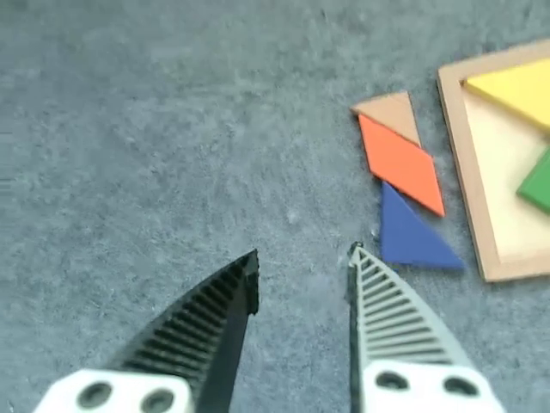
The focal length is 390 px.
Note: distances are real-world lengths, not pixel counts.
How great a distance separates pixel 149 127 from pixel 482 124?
0.703 ft

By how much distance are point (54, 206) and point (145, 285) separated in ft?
0.311

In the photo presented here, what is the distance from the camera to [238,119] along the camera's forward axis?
260mm

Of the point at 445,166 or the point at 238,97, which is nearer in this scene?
the point at 445,166

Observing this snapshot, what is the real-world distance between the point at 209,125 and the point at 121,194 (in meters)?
0.081

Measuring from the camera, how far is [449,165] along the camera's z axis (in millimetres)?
230

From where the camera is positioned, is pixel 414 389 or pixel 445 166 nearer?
pixel 414 389

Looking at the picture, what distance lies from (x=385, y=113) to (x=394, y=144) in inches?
0.75

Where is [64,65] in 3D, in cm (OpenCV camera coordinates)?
(-16.0, -10.6, 29.4)

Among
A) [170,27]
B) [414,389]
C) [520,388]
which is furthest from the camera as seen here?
[170,27]

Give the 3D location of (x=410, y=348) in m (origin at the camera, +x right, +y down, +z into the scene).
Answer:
(0.029, 0.030, 0.083)

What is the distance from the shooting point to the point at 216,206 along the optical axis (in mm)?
262

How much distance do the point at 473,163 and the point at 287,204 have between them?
0.110 m

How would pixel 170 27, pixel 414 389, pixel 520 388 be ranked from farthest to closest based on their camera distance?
1. pixel 170 27
2. pixel 520 388
3. pixel 414 389

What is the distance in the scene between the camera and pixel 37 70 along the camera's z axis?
0.982 ft

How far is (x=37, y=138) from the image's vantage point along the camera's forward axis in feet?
0.976

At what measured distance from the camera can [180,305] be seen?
101mm

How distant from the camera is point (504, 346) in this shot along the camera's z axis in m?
0.219

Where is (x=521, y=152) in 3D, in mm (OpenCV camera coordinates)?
(138, -30, 219)

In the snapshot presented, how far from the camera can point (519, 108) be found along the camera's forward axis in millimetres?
213

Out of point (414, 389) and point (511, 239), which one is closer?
point (414, 389)

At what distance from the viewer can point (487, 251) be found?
21.5 centimetres

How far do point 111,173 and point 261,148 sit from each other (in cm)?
11.4
